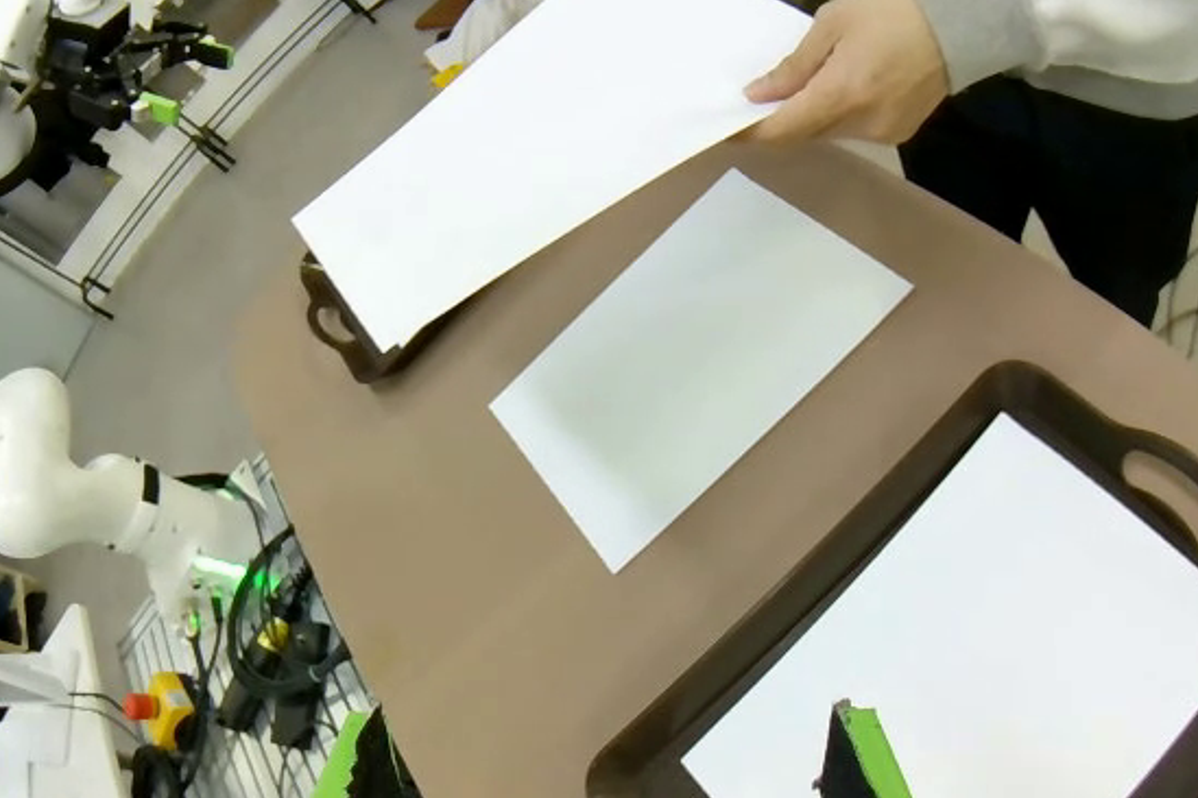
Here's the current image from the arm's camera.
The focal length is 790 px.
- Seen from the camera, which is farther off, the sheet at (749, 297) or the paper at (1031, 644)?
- The sheet
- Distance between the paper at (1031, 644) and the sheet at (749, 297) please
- About 32.7 cm
